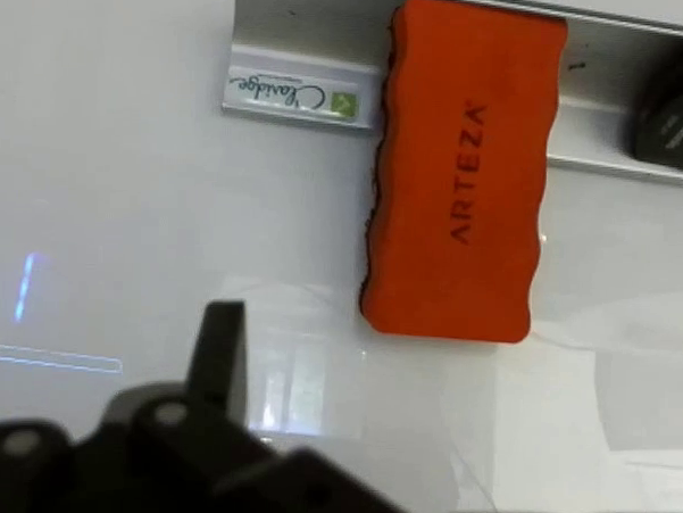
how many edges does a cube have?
12 edges
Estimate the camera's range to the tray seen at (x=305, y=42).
~0.306 metres
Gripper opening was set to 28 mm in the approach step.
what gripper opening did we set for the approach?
28 mm
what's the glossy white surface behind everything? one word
whiteboard
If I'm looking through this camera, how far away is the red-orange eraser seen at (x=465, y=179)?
~0.277 metres
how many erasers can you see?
one
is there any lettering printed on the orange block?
yes
